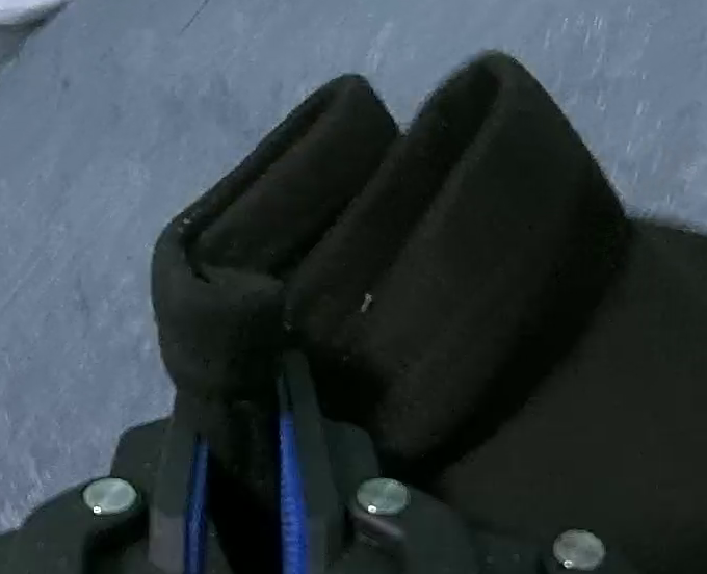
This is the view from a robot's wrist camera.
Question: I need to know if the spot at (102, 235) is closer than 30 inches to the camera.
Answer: Yes.

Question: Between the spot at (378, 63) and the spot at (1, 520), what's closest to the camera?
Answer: The spot at (1, 520) is closest.

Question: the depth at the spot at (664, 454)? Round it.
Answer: It's 6 inches away.

